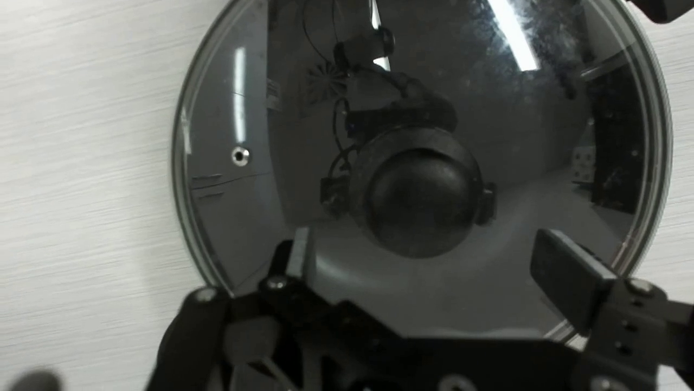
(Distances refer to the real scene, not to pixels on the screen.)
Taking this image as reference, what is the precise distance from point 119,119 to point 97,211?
0.267 feet

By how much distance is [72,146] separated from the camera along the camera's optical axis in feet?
1.07

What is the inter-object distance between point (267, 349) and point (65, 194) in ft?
1.02

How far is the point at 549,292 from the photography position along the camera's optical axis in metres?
0.15

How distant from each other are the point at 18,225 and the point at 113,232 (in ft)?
0.28

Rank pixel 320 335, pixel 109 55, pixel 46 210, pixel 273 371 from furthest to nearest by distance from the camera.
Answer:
pixel 46 210 > pixel 109 55 > pixel 273 371 > pixel 320 335

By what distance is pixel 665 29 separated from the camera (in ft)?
0.92

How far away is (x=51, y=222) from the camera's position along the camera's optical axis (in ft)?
1.12

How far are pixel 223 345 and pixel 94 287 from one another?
32.5 centimetres

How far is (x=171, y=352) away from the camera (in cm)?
8.8

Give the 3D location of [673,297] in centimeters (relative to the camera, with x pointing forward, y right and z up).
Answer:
(32.6, 26.6, -8.2)

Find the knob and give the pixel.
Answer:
(420, 206)

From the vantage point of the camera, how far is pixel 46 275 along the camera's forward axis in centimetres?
35.4

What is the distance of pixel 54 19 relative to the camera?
1.002 ft

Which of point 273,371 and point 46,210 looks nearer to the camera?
point 273,371

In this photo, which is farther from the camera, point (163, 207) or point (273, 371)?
point (163, 207)

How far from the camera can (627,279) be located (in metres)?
0.12

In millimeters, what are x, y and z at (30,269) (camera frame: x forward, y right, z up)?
(354, -282, -64)
